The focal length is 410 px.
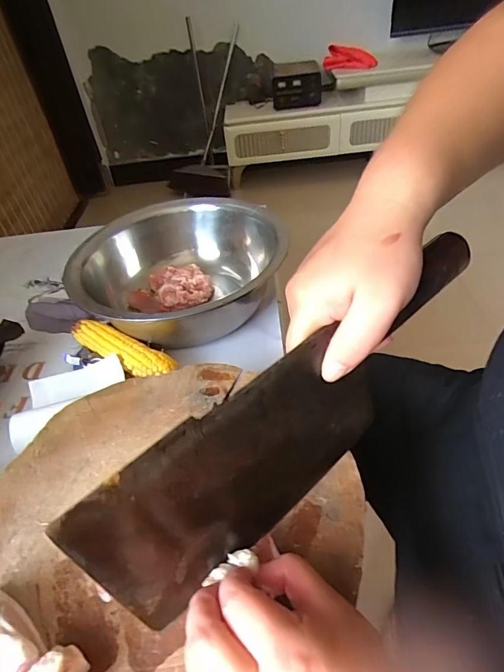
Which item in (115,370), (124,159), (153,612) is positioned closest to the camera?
(153,612)

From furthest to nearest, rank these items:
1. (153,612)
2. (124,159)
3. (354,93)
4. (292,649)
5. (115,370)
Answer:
(124,159) > (354,93) > (115,370) > (153,612) > (292,649)

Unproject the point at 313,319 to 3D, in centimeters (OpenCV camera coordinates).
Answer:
(3.4, -0.9, 22.8)

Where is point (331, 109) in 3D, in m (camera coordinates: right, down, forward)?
(0.396, -1.132, 2.051)

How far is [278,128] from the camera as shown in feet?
7.019

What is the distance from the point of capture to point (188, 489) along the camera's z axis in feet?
0.688

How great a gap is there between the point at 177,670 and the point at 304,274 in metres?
0.243

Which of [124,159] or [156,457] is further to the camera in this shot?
[124,159]

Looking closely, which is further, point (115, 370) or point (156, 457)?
point (115, 370)

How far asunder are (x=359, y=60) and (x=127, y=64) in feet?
4.169

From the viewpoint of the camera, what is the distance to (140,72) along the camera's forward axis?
2.339 meters

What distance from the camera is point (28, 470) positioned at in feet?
1.151

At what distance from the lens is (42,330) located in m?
0.647

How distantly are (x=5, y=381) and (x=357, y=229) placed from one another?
0.547 m

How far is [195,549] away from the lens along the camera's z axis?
227 mm

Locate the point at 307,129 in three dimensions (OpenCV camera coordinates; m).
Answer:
(0.289, -1.079, 2.141)

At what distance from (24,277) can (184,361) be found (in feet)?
1.430

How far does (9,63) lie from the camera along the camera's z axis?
1.846 meters

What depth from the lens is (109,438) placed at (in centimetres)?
36.2

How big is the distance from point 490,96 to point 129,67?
2610mm

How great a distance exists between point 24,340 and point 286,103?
1.949 m

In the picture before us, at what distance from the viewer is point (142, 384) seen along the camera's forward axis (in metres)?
0.406

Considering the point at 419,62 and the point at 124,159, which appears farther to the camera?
the point at 124,159
